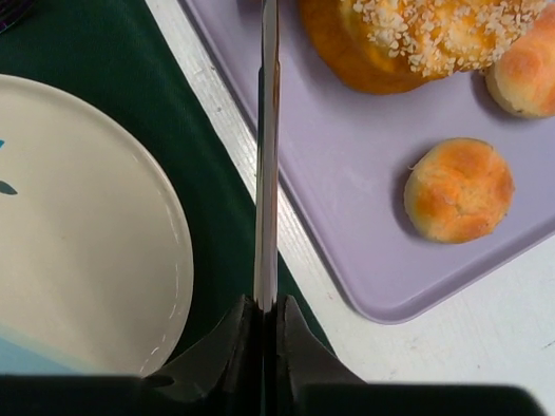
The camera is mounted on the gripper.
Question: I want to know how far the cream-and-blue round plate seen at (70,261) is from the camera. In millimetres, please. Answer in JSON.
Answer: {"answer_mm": 244}

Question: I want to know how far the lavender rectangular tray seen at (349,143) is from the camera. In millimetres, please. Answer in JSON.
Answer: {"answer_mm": 266}

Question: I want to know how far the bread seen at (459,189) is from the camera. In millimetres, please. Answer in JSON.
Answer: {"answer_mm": 244}

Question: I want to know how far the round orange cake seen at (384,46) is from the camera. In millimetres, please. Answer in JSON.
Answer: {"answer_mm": 185}

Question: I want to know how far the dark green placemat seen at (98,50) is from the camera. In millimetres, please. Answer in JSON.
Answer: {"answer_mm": 230}

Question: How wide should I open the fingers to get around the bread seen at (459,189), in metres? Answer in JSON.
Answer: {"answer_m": 0.066}

